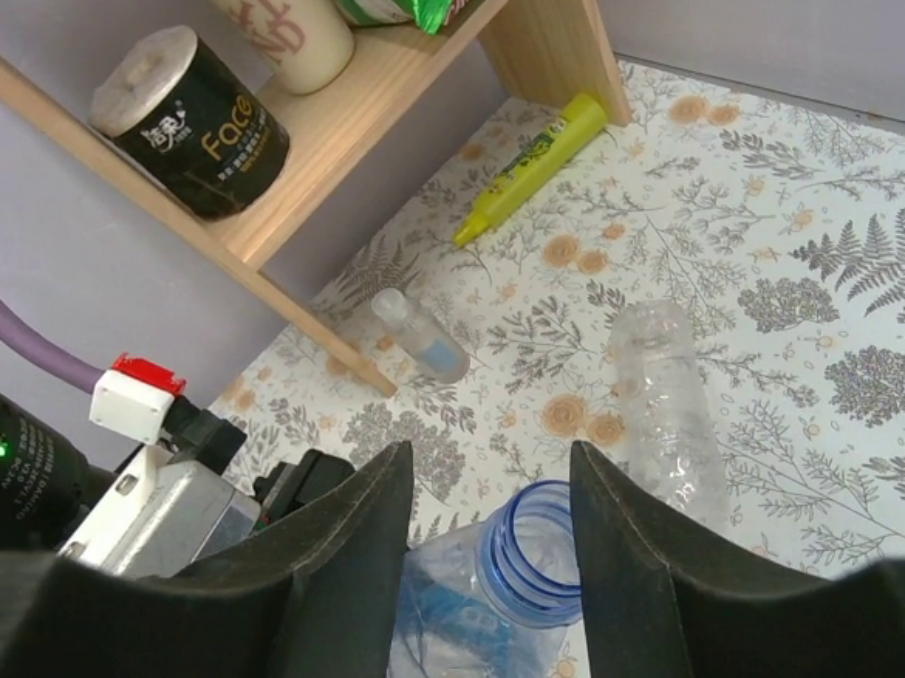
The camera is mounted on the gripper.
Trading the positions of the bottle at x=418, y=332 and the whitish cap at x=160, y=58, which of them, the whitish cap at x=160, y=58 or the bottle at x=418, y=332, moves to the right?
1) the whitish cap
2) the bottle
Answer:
1) the whitish cap
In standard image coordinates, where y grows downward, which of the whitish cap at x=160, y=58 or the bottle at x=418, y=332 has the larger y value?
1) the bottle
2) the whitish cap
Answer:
1) the bottle
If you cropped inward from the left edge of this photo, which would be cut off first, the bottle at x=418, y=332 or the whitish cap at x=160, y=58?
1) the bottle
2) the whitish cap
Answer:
2) the whitish cap
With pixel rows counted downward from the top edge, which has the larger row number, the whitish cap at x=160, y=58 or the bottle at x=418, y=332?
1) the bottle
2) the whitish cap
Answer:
1) the bottle
